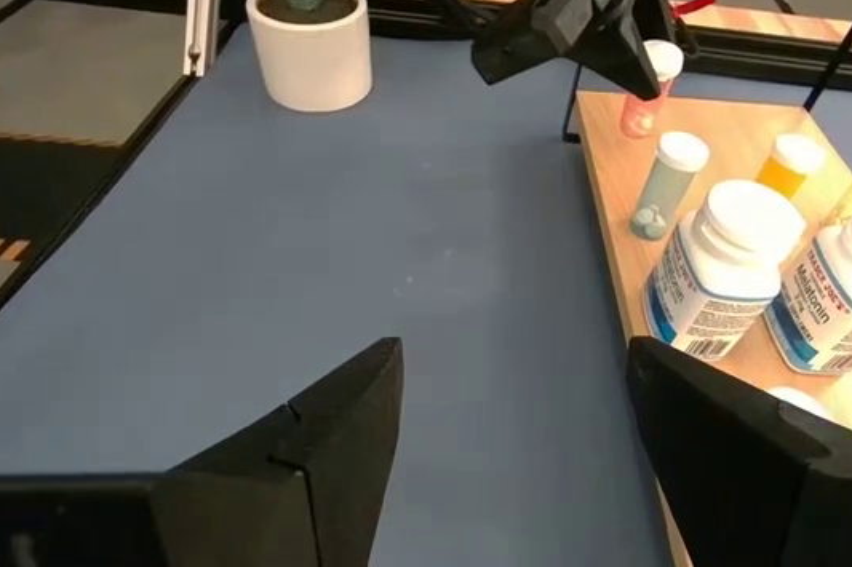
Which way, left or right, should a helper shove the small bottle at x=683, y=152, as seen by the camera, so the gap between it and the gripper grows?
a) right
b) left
a
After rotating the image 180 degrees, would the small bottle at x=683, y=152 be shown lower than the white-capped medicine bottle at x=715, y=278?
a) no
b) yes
b
